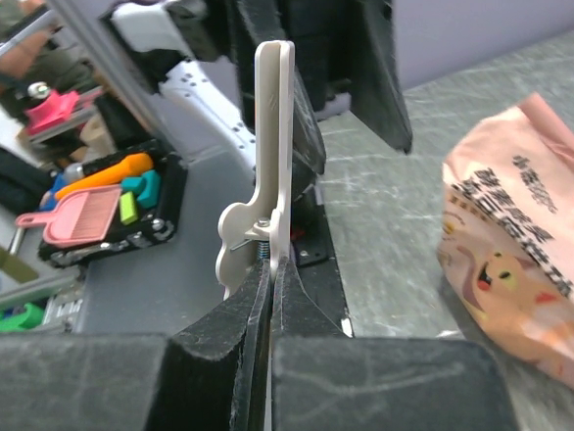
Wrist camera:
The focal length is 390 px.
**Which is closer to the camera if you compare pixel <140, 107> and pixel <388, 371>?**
pixel <388, 371>

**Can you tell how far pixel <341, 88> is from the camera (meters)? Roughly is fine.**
0.27

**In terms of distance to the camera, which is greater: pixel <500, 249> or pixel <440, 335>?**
pixel <440, 335>

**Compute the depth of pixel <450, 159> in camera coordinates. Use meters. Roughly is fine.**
0.44

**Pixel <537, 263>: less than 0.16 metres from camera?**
no

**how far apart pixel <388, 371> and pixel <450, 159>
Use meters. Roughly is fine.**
0.46

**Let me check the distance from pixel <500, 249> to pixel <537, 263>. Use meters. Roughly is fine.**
0.06

